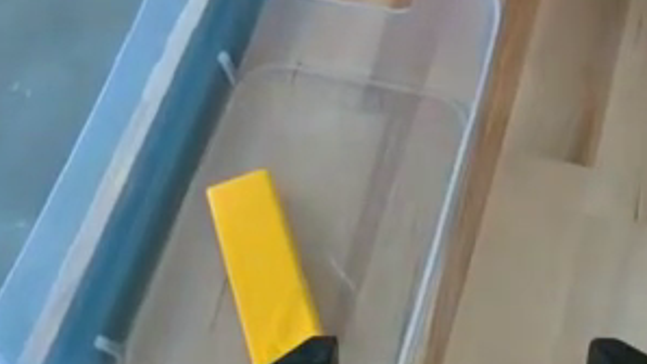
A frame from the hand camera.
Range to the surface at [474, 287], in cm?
29.9 centimeters

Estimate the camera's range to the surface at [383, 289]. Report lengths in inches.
12.1 inches

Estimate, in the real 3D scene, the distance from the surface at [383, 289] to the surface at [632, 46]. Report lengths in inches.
6.8 inches

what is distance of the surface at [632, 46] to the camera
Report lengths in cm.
33.7 centimeters

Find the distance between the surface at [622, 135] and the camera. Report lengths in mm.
317 millimeters

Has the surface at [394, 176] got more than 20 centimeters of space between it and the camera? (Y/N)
Y

